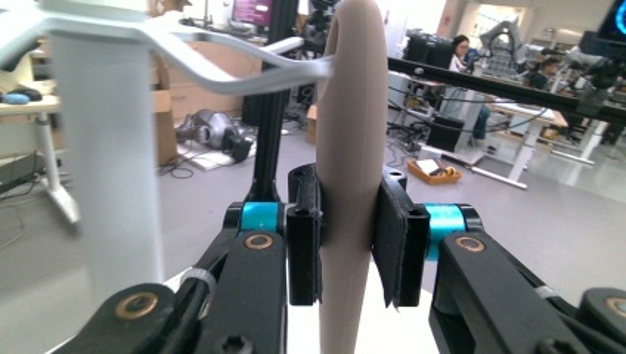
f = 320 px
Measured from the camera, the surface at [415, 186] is 2672 millimeters away.
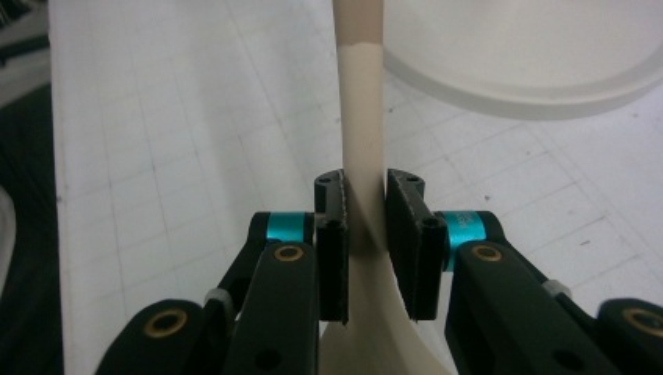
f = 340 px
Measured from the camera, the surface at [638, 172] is 164 millimeters away.
